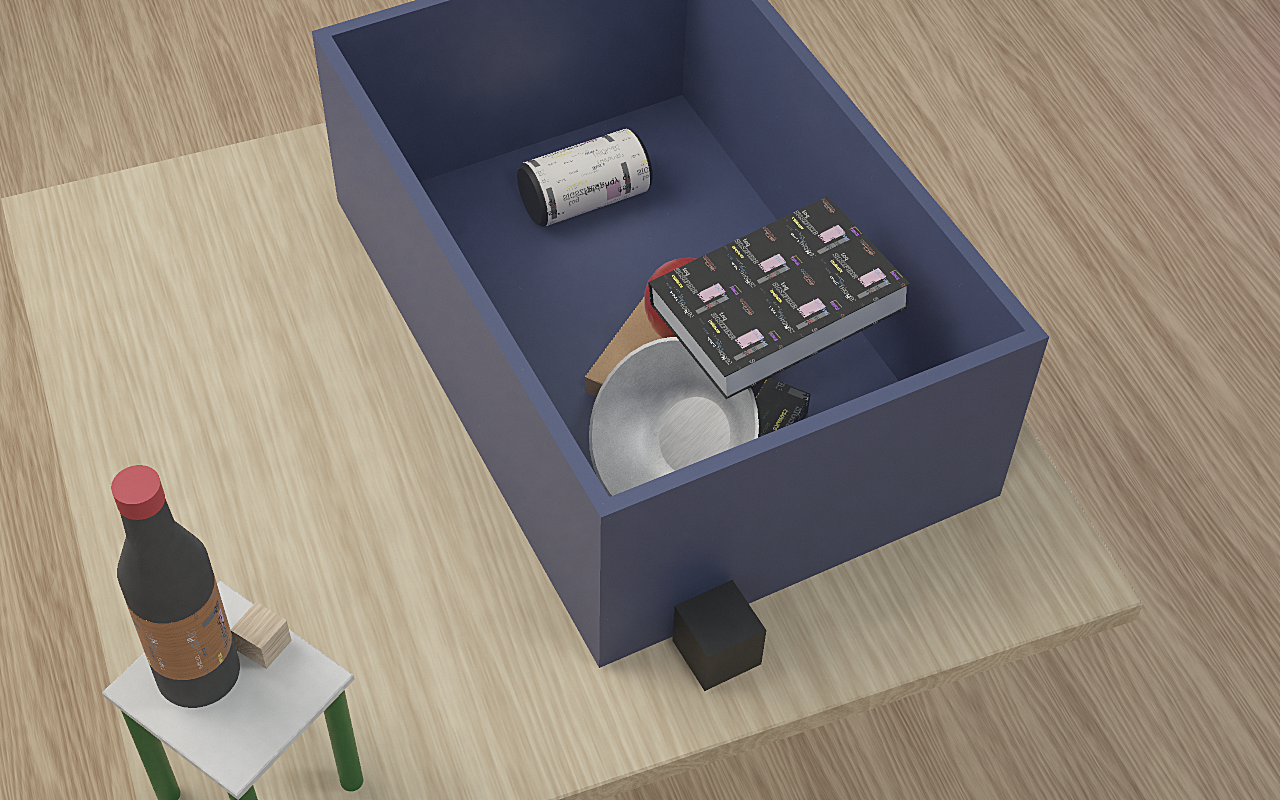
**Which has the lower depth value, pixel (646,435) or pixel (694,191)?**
Pixel (646,435).

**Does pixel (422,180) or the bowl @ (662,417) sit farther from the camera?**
Looks like pixel (422,180).

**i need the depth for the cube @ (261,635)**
Maybe 1.30 m.

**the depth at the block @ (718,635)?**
Roughly 1.47 m from the viewpoint.

